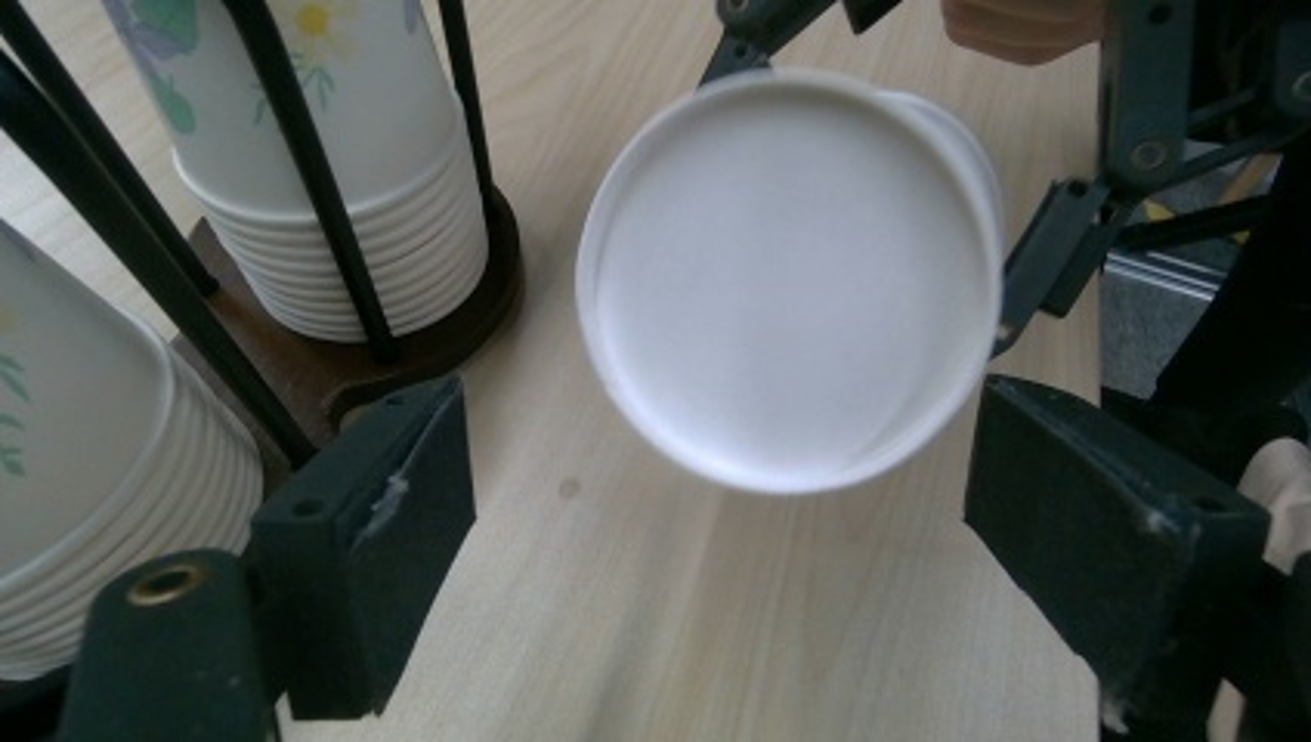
the white paper cup located at <790, 255> measured width ... 5.3 cm
the white paper cup located at <790, 255> z-depth ... 8.6 cm
